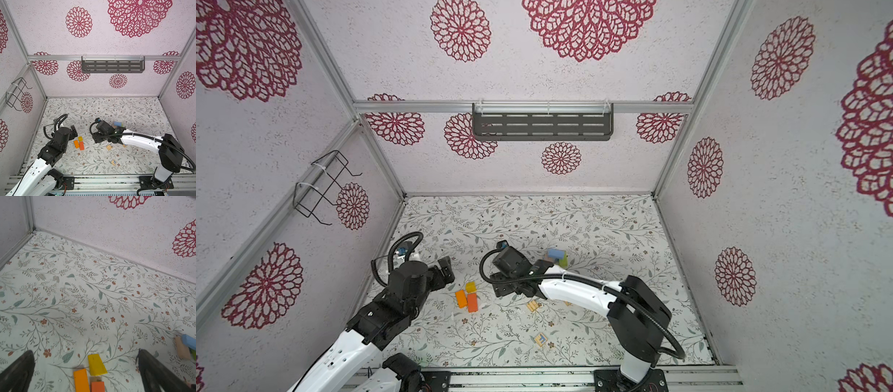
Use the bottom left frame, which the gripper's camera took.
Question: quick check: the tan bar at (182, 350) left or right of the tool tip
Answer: right

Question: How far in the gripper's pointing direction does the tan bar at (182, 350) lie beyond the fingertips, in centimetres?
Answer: roughly 16.1 centimetres

